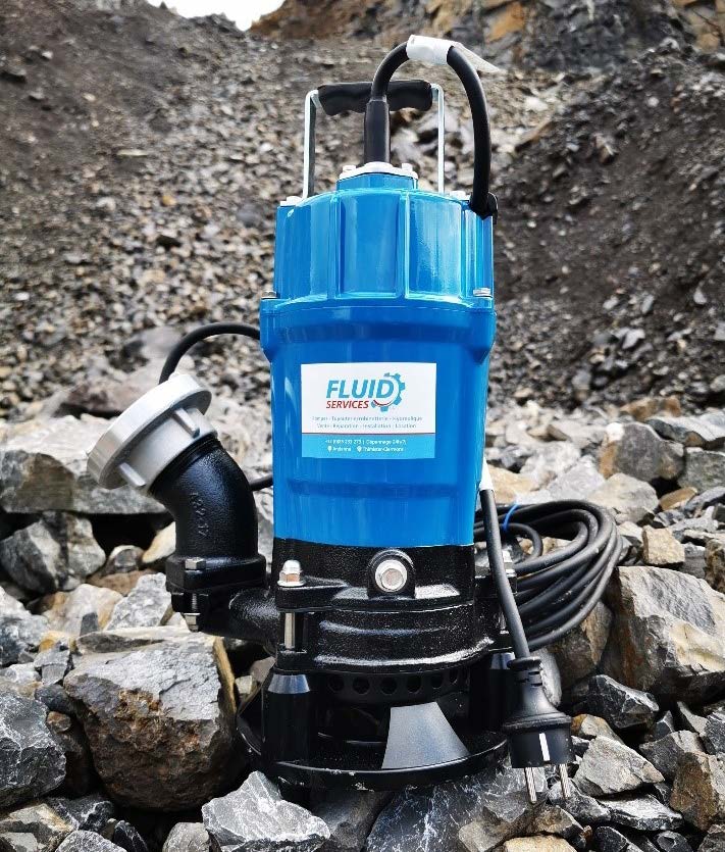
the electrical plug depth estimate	0.67 m
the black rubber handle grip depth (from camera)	0.80 m
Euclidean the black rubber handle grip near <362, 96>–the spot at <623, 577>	0.38 m
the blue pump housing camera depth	0.70 m
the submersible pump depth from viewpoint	0.71 m
